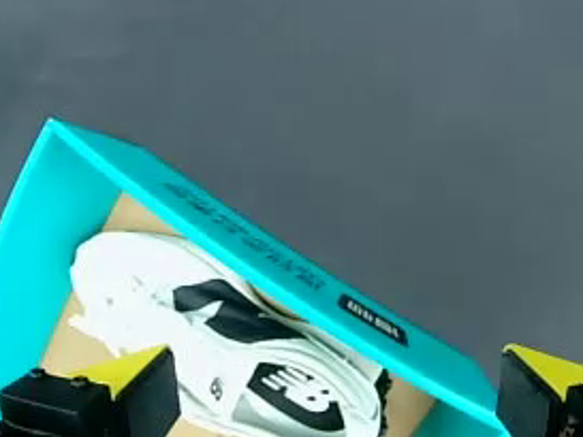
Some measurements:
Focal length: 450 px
Where along the depth axis is the surface at [7, 299], counting from the camera?
A: 0.175m
B: 0.336m
B
camera distance: the surface at [161, 231] less than the surface at [206, 216]?
A: No
B: Yes
A
Depth reading at the surface at [161, 111]?
A: 0.249m
B: 0.421m
B
Looking at this photo, is the surface at [436, 410] or the surface at [573, 429] farther from where the picture was taken?
A: the surface at [573, 429]
B: the surface at [436, 410]
B
What is the distance between the camera and the surface at [11, 261]?
A: 0.318m
B: 0.220m
A
Checking: how far is the surface at [11, 261] from the surface at [7, 299]?
A: 0.045m
B: 0.082m
C: 0.149m
D: 0.271m
A
Give me the direct distance from the surface at [206, 216] to the surface at [161, 231].
A: 0.078m
B: 0.121m
B
How far apart are the surface at [161, 111] and the surface at [436, 410] in real space, point to point?
A: 0.578m
B: 0.377m
B
